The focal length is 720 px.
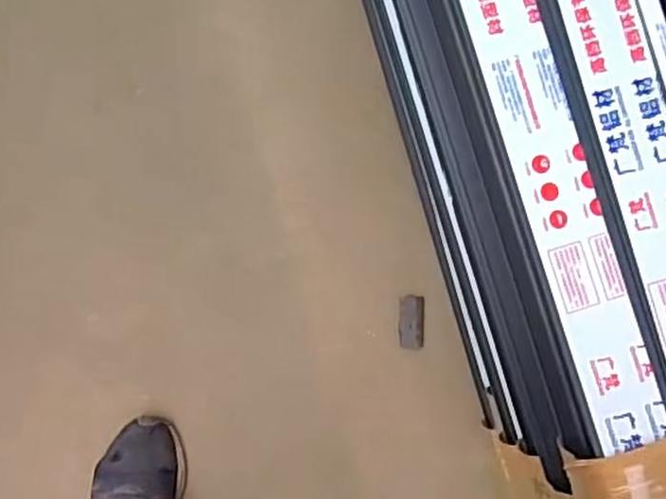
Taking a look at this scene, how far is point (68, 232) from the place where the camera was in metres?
1.009

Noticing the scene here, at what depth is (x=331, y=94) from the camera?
0.966m

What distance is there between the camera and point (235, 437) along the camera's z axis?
987mm

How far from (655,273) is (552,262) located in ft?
0.238

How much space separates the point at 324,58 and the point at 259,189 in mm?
196

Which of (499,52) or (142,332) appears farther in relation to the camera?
(142,332)

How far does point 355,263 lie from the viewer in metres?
0.978

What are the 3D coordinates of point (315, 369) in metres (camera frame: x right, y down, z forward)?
(-0.024, 0.163, 0.988)

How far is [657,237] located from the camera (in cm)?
49.5

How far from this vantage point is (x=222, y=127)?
0.990 m

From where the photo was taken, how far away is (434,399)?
956mm

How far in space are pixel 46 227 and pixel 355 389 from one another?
0.477 meters

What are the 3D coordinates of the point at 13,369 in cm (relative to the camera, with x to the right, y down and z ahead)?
(-42.8, 16.2, 98.6)

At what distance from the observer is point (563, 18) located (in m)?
0.498

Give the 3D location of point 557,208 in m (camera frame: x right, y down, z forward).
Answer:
(0.155, -0.028, 0.495)

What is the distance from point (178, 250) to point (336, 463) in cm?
36.1

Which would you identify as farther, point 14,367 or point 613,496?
point 14,367

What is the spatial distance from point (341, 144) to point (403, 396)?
1.143 feet

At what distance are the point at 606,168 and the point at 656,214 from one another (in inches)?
1.83

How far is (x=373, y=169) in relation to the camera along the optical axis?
96.5cm

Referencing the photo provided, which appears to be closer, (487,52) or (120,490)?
(487,52)
